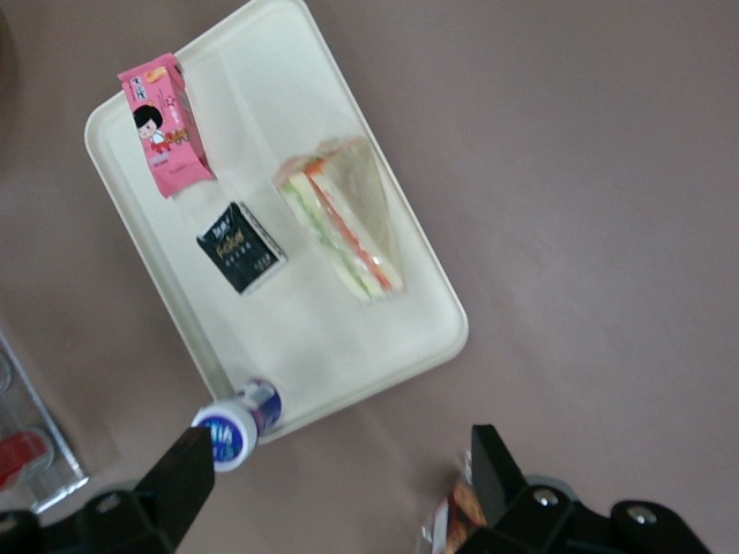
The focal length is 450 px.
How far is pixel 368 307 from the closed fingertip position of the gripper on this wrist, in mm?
272

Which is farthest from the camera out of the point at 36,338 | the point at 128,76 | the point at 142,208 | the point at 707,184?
the point at 36,338

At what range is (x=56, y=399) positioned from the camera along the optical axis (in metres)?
0.496

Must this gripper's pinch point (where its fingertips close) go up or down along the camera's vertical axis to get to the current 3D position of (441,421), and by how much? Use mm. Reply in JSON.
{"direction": "down", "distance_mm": 85}

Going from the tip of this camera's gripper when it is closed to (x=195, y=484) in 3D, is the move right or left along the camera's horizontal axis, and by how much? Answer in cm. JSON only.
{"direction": "left", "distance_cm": 4.1}

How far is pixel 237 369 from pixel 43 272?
248mm

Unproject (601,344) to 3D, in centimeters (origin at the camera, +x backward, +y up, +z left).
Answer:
(-39.5, -6.0, -20.2)

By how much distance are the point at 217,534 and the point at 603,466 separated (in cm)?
40.1

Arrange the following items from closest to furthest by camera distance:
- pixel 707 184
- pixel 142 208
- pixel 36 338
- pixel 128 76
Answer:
1. pixel 707 184
2. pixel 128 76
3. pixel 142 208
4. pixel 36 338

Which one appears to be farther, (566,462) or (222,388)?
(222,388)

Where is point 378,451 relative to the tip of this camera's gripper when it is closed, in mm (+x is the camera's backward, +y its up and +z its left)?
(-284, -119, -13)

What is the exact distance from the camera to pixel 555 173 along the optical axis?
0.389 m

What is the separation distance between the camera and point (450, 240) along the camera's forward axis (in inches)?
16.14

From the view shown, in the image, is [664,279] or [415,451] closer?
[664,279]

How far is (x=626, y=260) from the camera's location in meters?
0.386

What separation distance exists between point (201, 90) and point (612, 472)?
0.532 m

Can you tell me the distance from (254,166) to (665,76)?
370 millimetres

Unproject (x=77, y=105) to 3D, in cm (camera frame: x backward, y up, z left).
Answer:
(-46.1, 18.0, 31.0)

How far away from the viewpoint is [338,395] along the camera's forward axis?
439 mm

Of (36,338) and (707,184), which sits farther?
(36,338)

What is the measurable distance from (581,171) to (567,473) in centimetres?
27.6

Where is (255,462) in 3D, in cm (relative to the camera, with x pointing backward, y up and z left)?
(-46.3, -19.3, 12.4)

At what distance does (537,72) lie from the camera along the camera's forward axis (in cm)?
38.4

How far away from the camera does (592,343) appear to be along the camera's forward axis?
1.301 ft

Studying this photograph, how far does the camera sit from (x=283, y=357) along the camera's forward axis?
445 mm

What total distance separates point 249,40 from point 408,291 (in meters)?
0.283

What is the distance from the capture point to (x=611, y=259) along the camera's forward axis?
0.388 meters
